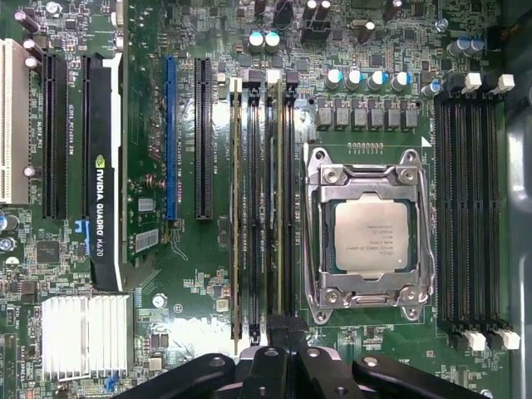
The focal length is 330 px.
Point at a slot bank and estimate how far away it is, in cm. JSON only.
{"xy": [470, 208], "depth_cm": 20.0}
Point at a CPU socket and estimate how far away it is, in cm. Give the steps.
Position in the image: (371, 235)
Edges: (302, 234), (428, 231)
Size in pixels = √((428 - 302)² + (234 - 231)²) = 126 px
Real size ≈ 7.6 cm
Distance = focal length × real size / size in pixels = 330 × 7.6 / 126 = 19.9 cm
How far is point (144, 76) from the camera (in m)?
0.14
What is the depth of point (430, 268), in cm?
19.5
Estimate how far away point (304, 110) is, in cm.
19.4
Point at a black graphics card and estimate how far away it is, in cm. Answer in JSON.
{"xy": [103, 191], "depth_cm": 11.8}
